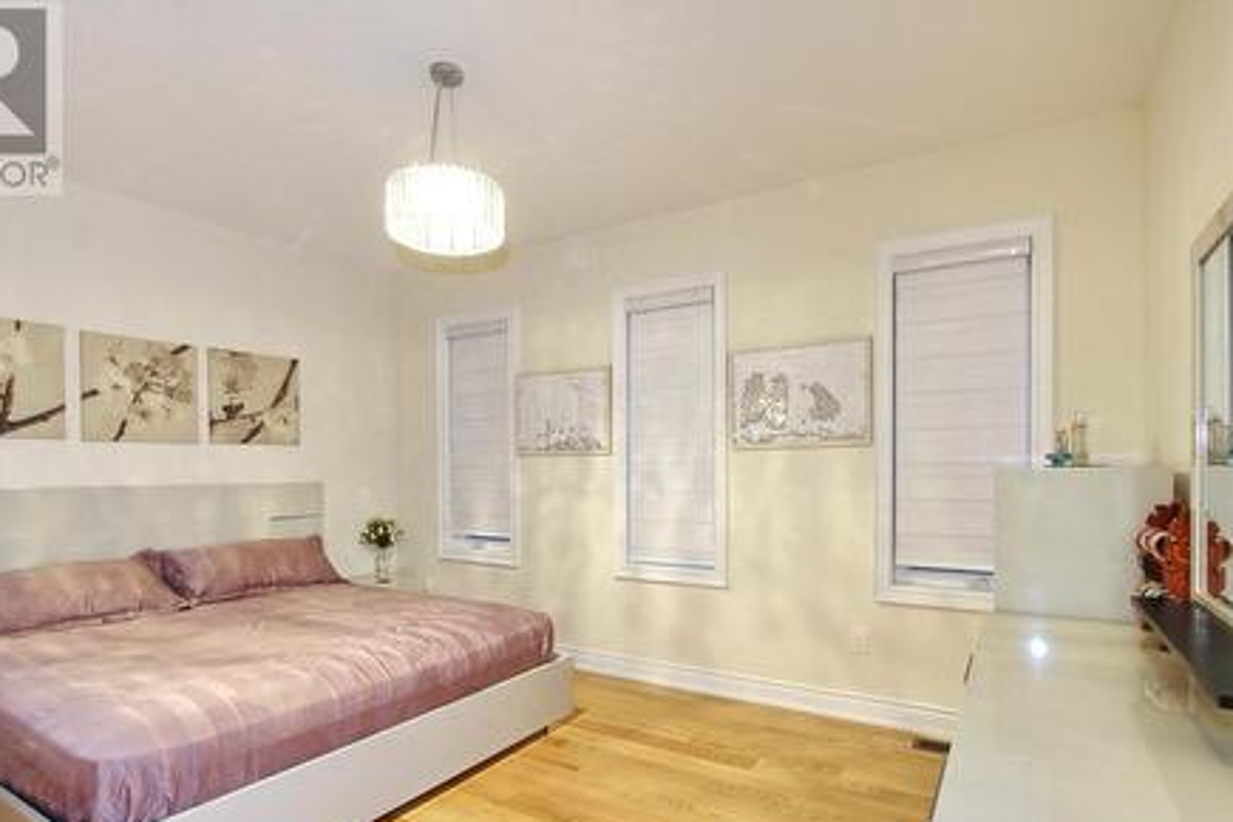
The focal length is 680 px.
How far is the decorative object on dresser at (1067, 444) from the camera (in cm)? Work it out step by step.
Edge pixels: (1074, 415), (1074, 466)
True span ≈ 19.0 cm
Span in the image = 466 - 415 = 51 px
Distance = focal length · true span / span in the image = 680 · 19.0 / 51 = 253.3 cm
